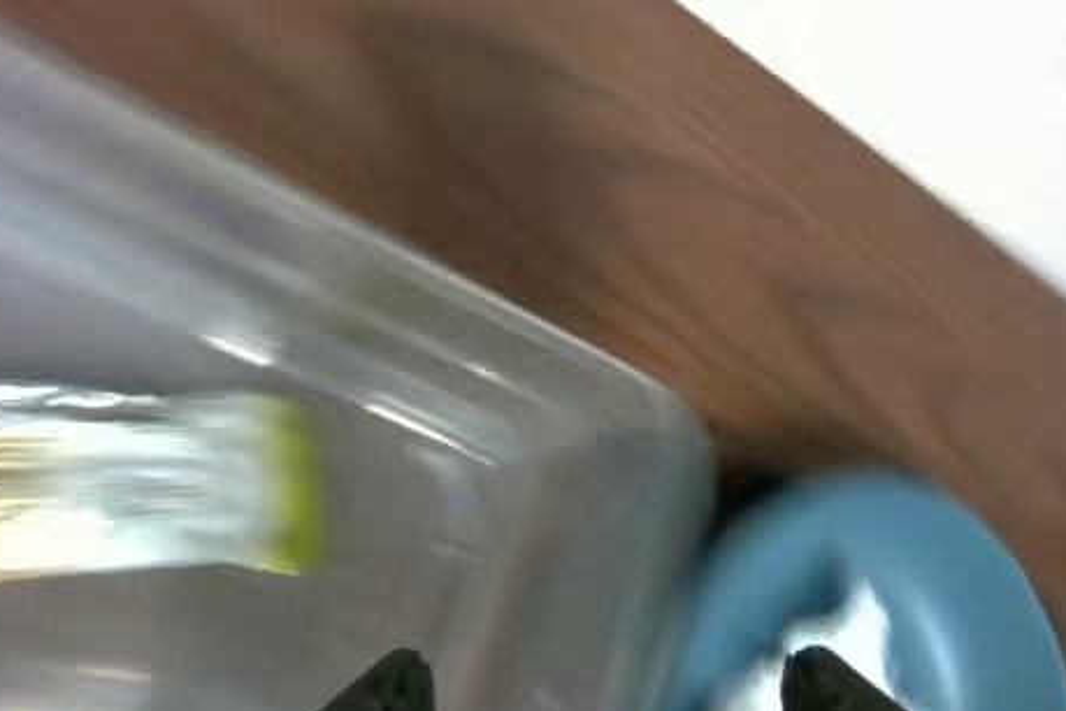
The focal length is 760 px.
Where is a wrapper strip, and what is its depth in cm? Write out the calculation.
Location: (87, 475)
Edges: (81, 390), (90, 571)
Size in the image = sqrt((90 - 81)**2 + (571 - 390)**2) = 181 px
Real size ~ 5.0 cm
Depth = focal length * real size / size in the image = 760 * 5.0 / 181 = 21.0 cm
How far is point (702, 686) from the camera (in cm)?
27.4
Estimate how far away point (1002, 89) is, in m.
0.319
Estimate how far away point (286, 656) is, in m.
0.215
